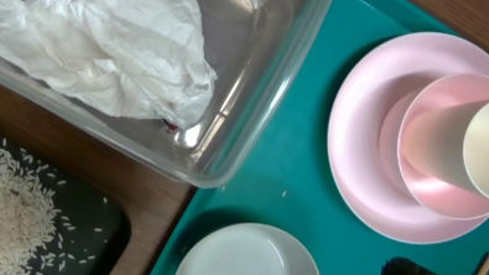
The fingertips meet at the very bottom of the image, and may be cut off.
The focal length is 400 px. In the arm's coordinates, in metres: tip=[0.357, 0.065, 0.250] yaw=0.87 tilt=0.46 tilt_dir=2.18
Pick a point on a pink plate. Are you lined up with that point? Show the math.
Pink plate: pixel (424, 56)
Where the gripper would land: (151, 165)
Error right in the image ≈ 0.244 m
Error up in the image ≈ 0.100 m
Image right, in the arm's axes = (cos(yaw), sin(yaw)) = (cos(0.87), sin(0.87)) = (0.645, 0.764)
Image up, in the arm's axes = (-sin(yaw), cos(yaw)) = (-0.764, 0.645)
Move = error right × image right + error up × image up = 0.244 × (0.645, 0.764) + 0.100 × (-0.764, 0.645) = (0.081, 0.251) m
Goal = tip + move = (0.357, 0.065) + (0.081, 0.251) = (0.438, 0.316) m
Distance to move = √(0.081² + 0.251²) = 0.264 m
Lined up (within 0.02 m)? 0.264 ≥ 0.02, so no
